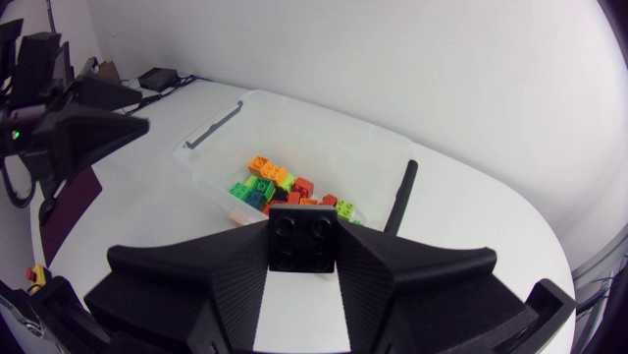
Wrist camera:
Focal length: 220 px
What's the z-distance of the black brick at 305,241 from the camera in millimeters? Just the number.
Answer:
97
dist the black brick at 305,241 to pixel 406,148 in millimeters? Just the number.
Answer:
217
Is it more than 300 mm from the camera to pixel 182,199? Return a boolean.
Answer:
true
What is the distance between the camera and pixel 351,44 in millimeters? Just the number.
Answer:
458
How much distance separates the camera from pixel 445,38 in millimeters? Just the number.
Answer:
332
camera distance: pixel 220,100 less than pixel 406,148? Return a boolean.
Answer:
false
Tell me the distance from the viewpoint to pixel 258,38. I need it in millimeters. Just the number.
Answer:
569
